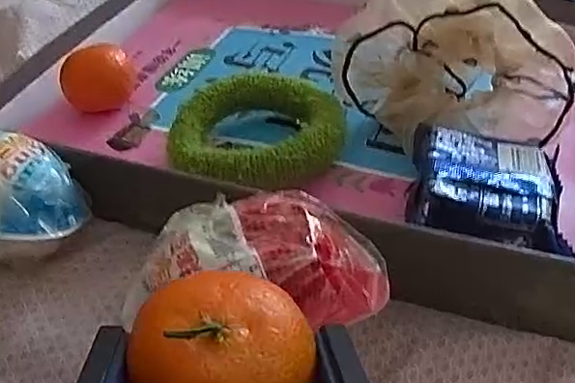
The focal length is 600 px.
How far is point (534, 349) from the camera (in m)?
0.180
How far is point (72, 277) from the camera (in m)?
0.227
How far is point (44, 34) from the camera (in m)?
0.393
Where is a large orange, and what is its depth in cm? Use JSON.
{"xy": [222, 348], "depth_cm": 10.3}
